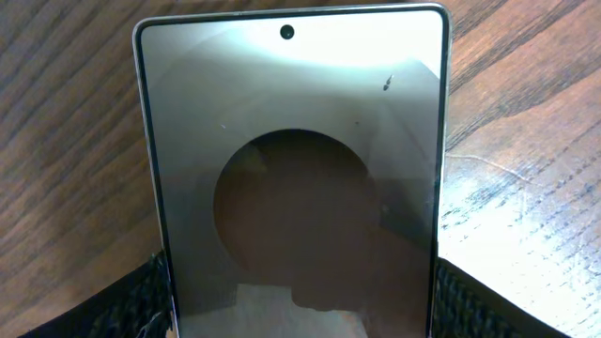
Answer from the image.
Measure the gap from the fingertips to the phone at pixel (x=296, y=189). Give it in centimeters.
3.4 cm
